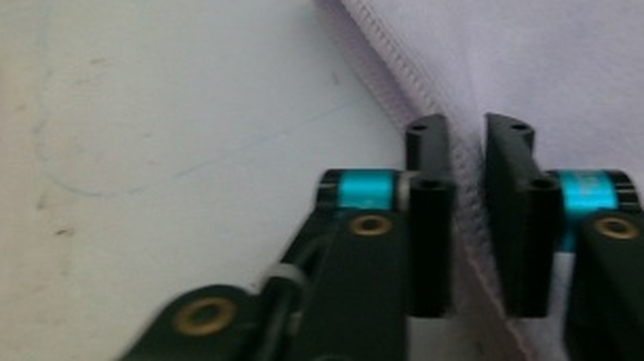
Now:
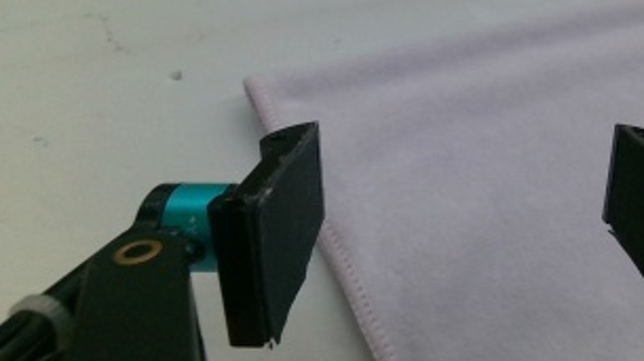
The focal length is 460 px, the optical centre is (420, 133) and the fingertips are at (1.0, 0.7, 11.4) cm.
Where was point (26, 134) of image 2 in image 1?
out of view
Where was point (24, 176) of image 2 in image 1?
[126, 26]
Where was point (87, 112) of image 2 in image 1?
out of view
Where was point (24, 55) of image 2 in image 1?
out of view
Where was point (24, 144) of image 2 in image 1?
out of view
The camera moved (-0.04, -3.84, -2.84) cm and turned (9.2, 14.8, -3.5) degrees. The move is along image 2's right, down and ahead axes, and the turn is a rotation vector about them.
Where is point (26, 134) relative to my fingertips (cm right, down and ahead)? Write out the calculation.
Same point in image 1: out of view, so can't triangulate
Depth by eye ≈ 18.2 cm
Right of the camera ≈ -15.8 cm
Down from the camera ≈ 0.0 cm
Offset = (right, down, depth) − fingertips = (-15.8, 0.0, 18.2) − (1.0, 0.7, 11.4) = (-16.8, -0.7, 6.8) cm
Would closing now pinch that exact spot? no
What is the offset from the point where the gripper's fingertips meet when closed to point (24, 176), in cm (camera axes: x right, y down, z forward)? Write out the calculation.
Same point in image 1: (126, 26)
Lens distortion: small
Without the rotation = (126, 26) rotated by (-9.2, -14.8, 3.5) degrees = (-58, 61)
Shift in y = 61 − 176 = -115 px
Pixels from centre = 61 − 133 = -72 px
Depth = (focal length × move down − pixels from centre × move ahead) / shift = (460 × (-3.84) − (-72) × (-2.84)) / (-115) = (-1766.4 − 204.48) / (-115) = -1970.88 / (-115) = 17.1 cm
Right of the camera ≈ -14.9 cm
Down from the camera ≈ 1.6 cm
Offset = (right, down, depth) − fingertips = (-14.9, 1.6, 17.1) − (1.0, 0.7, 11.4) = (-15.9, 0.9, 5.7) cm
Would closing now pinch that exact spot? no
